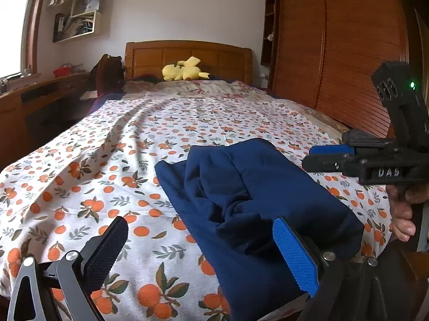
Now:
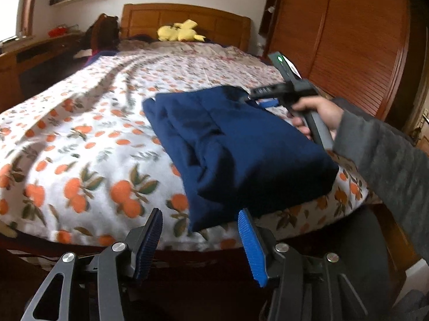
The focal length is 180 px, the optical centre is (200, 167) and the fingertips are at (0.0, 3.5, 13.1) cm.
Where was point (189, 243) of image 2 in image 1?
out of view
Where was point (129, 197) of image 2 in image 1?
[158, 302]
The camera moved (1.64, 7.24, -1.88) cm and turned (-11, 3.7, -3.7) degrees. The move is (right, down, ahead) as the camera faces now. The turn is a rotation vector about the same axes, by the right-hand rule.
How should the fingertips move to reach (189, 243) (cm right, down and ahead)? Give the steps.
Match in image 1: out of view, so can't triangulate
Depth ≈ 19.5 cm
Right of the camera ≈ -1.3 cm
Down from the camera ≈ 8.8 cm
Offset = (right, down, depth) - fingertips = (-1.3, 8.8, 19.5) - (0.0, 3.5, 13.1) = (-1.3, 5.3, 6.4) cm
Between the fingers? no
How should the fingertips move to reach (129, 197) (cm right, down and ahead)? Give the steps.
Match in image 1: (158, 302)
Lens distortion: too large to triangulate
Depth ≈ 18.0 cm
Right of the camera ≈ -7.7 cm
Down from the camera ≈ 3.2 cm
Offset = (right, down, depth) - fingertips = (-7.7, 3.2, 18.0) - (0.0, 3.5, 13.1) = (-7.7, -0.3, 4.9) cm
Between the fingers? no
